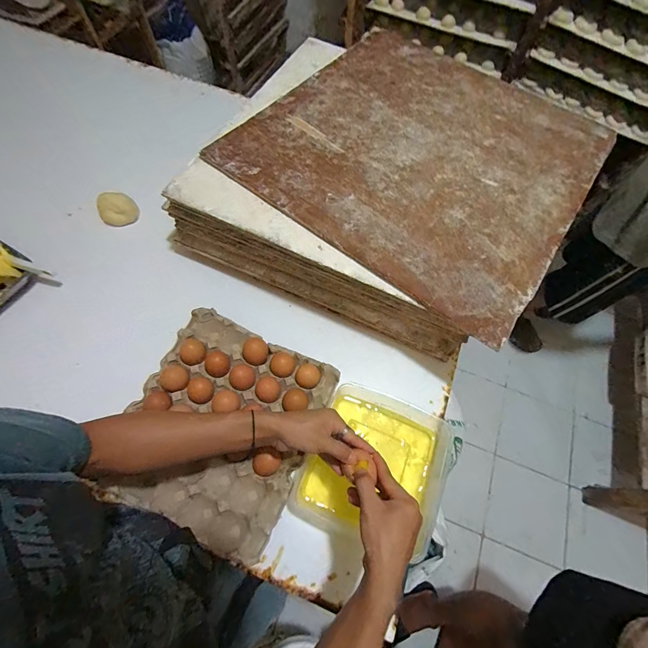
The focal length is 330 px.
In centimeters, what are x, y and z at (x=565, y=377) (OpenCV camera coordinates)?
(109.3, 24.4, 148.4)

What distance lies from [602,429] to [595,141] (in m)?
1.201

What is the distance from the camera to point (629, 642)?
19.61 inches

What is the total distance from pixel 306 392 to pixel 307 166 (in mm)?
404

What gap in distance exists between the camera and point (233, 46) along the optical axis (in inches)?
72.60

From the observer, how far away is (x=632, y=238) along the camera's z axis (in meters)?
0.858

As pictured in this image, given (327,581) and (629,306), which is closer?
(327,581)

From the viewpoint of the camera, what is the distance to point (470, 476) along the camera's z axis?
1274 millimetres

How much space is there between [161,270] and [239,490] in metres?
0.682

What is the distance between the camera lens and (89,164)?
1.236m

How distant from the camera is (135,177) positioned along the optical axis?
1.283 metres

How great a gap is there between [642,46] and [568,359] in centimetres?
117.1

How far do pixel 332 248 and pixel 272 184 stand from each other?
16.3cm

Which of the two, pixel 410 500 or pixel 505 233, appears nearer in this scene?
pixel 410 500

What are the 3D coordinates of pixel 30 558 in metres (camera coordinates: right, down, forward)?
(-0.199, 0.159, 0.222)

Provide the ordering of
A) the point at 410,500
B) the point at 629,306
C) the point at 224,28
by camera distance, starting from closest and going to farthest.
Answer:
the point at 410,500, the point at 629,306, the point at 224,28

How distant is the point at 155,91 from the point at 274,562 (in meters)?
1.298

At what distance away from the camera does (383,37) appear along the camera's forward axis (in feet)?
2.600

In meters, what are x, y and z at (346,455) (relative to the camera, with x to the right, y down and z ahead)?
(0.028, 0.166, 0.416)

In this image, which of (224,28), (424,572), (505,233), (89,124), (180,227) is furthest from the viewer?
(224,28)

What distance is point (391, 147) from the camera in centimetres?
63.1

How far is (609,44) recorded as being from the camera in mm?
1123
